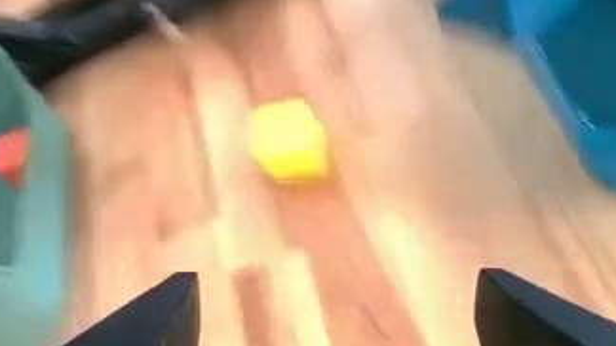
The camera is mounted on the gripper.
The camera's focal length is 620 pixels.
[request] I'd like the distance from the camera to the point at (206, 219). (Unit: centimeters) Round it. Say it as you would aloud.
[reply] thirty-six centimetres
[request] How far into the scene is the point at (278, 69), counting from the camera? (Unit: centimeters) Round it. Say it as you would aloud.
[reply] thirty-nine centimetres
[request] What's the distance to the point at (145, 248) from the camera position? (Unit: centimeters) Round it. Say it as you would aloud.
[reply] thirty-six centimetres
[request] I'd like the distance from the camera to the point at (573, 297). (Unit: centimeters) Round it. Say it as you would aloud.
[reply] twenty-six centimetres
[request] How far apart, point to point, are the point at (145, 248) and the point at (573, 297)? (Unit: centimeters) Round it. Say it as you would aloud.
[reply] twenty-three centimetres
[request] Tell me the distance from the viewpoint to the point at (453, 56). (Unit: centimeters) Round it. Say it as you would aloud.
[reply] thirty-four centimetres
